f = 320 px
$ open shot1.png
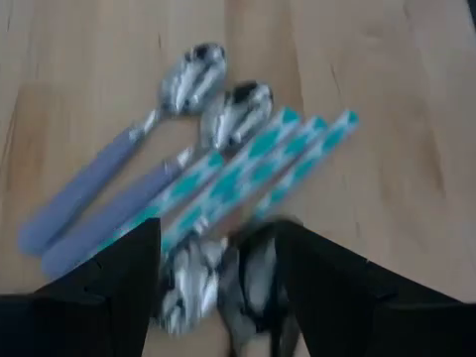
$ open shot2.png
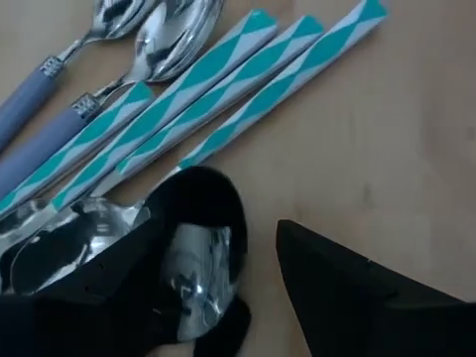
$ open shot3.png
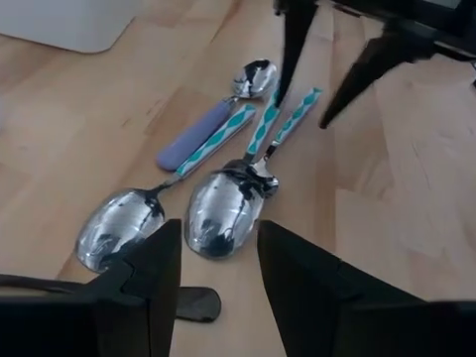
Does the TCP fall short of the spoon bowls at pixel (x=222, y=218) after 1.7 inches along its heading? yes
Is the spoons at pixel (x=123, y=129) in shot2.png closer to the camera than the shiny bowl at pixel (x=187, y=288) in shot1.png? yes
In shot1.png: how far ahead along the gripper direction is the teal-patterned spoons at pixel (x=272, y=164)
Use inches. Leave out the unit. 3.4
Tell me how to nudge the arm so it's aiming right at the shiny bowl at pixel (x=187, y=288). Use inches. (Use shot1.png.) left: 0.5, down: 2.0
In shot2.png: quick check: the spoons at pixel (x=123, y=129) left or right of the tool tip left
